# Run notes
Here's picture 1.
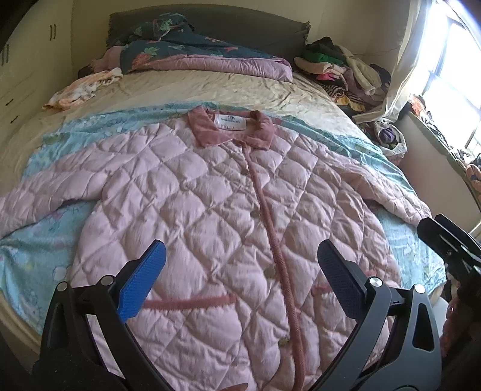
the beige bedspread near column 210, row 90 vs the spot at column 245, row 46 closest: the beige bedspread near column 210, row 90
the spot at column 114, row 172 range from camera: 0.282 m
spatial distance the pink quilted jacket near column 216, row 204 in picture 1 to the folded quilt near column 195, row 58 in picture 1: 1.086 m
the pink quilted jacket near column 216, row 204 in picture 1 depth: 0.287 m
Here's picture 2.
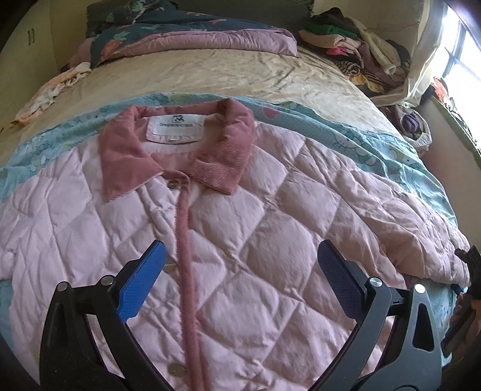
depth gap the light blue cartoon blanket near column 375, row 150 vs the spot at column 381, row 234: 0.137 m
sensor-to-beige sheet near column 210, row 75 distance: 0.468 m
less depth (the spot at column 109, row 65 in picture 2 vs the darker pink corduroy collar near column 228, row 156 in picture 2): the darker pink corduroy collar near column 228, row 156 in picture 2
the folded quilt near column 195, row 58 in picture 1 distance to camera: 0.911 m
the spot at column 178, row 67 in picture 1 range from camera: 0.923 m
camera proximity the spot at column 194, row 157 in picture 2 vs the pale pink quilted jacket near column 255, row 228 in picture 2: the pale pink quilted jacket near column 255, row 228 in picture 2
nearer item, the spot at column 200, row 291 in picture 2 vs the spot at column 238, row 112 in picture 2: the spot at column 200, row 291 in picture 2
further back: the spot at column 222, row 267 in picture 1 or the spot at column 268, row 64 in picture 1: the spot at column 268, row 64 in picture 1
